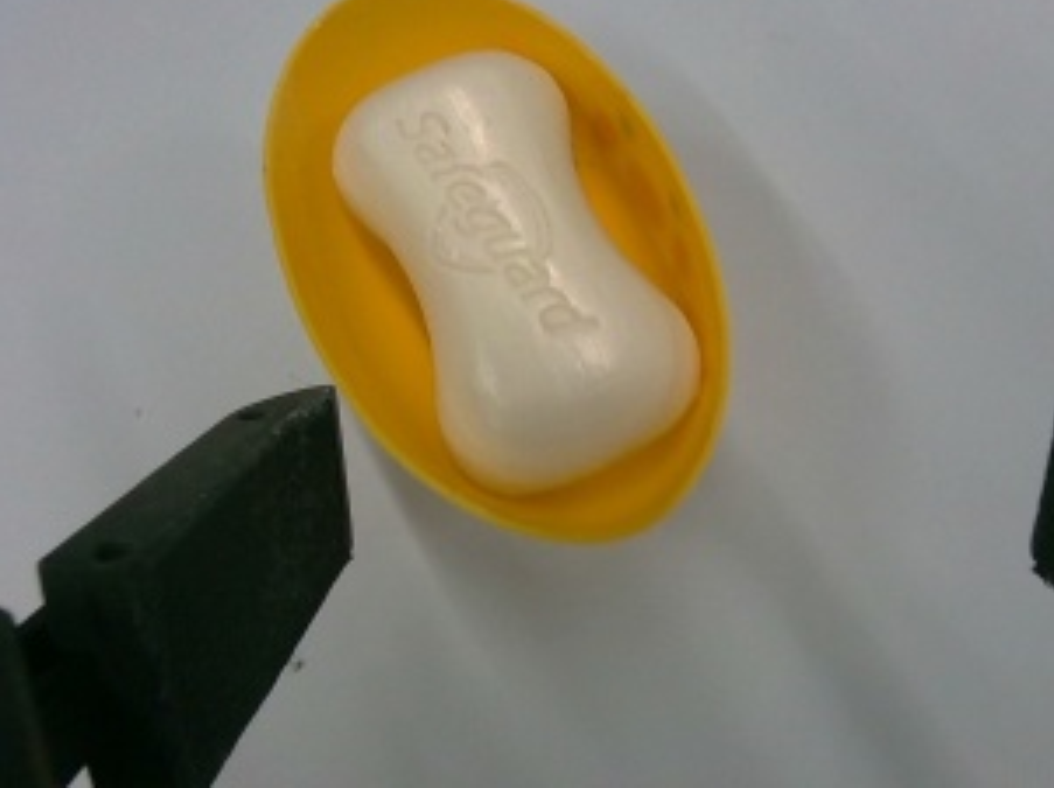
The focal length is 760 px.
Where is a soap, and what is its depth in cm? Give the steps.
Position in the image: (565, 341)
Edge pixels: (414, 75), (608, 464)
Size in the image = √((608 - 414)² + (464 - 75)²) = 435 px
True size ≈ 8.4 cm
Depth = focal length · true size / size in the image = 760 · 8.4 / 435 = 14.7 cm
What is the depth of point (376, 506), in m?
0.18
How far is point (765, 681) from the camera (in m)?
0.17
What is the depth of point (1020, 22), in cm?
22.0
